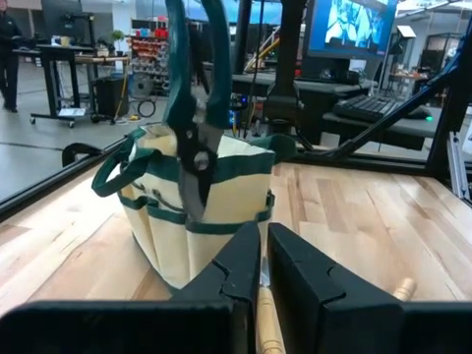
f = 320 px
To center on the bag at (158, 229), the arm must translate left.
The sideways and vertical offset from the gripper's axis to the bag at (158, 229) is 7.4 centimetres left and 7.3 centimetres down.
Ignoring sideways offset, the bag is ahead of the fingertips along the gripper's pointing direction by 13.8 centimetres.
